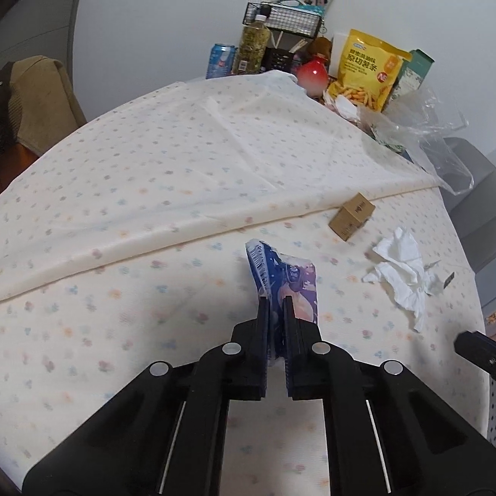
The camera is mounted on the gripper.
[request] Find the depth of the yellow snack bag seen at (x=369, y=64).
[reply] 50.6 centimeters
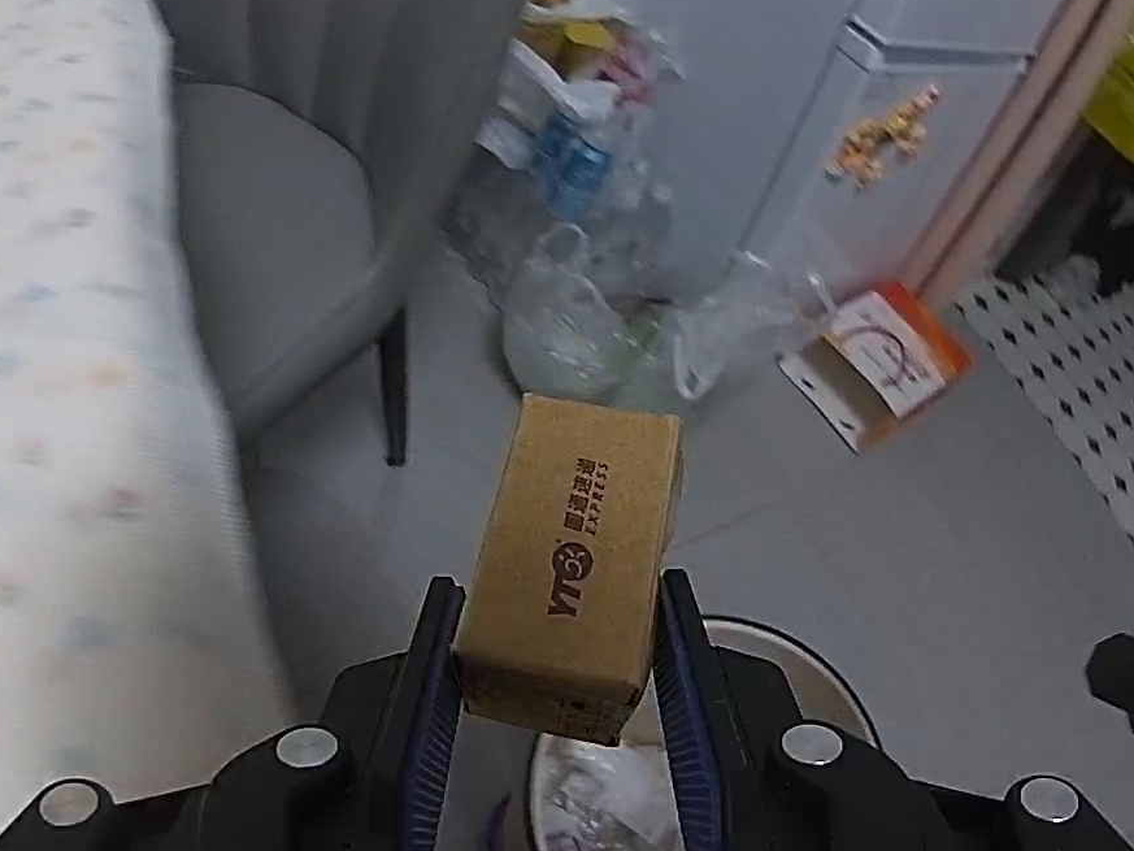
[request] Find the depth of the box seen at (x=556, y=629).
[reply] 10.2 centimeters
